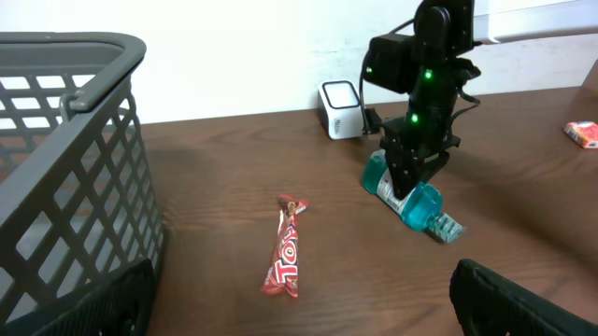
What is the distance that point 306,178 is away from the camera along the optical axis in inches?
21.91

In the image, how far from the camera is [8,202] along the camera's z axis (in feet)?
0.47

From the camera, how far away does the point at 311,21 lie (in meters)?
0.64

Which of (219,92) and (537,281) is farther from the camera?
(219,92)

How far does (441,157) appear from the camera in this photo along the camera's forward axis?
41.9 cm

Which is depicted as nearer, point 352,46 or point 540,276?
point 540,276

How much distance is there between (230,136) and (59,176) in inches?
19.42

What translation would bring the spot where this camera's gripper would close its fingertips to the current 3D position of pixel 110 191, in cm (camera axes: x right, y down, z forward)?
(-15.5, -1.5, 15.0)

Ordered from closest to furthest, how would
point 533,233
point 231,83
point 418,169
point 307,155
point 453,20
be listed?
1. point 453,20
2. point 418,169
3. point 533,233
4. point 307,155
5. point 231,83

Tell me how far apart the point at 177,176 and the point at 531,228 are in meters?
0.60

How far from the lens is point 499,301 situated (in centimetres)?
7.2

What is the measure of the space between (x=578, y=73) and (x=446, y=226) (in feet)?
2.69

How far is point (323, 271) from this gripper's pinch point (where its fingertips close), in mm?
336

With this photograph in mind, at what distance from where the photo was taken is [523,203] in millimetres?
515

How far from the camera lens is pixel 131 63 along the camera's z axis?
254mm

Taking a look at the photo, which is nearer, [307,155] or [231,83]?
[307,155]

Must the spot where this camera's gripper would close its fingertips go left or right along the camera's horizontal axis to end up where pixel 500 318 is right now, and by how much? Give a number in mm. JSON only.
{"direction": "right", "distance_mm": 49}

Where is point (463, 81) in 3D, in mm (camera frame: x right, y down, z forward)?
(188, -101, 348)

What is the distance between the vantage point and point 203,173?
22.21 inches

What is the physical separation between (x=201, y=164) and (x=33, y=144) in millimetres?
265

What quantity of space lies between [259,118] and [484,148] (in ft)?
1.64

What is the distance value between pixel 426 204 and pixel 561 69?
2.505 ft

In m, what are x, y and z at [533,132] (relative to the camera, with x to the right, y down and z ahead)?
(0.535, -0.085, 0.694)

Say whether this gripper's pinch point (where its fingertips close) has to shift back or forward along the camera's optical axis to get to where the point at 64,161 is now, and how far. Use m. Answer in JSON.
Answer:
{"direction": "forward", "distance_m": 0.081}

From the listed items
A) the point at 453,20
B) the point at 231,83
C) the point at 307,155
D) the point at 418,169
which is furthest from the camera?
the point at 231,83

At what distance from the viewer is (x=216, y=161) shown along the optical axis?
1.951 feet

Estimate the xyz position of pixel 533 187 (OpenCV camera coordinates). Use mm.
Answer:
(424, 34, 547)
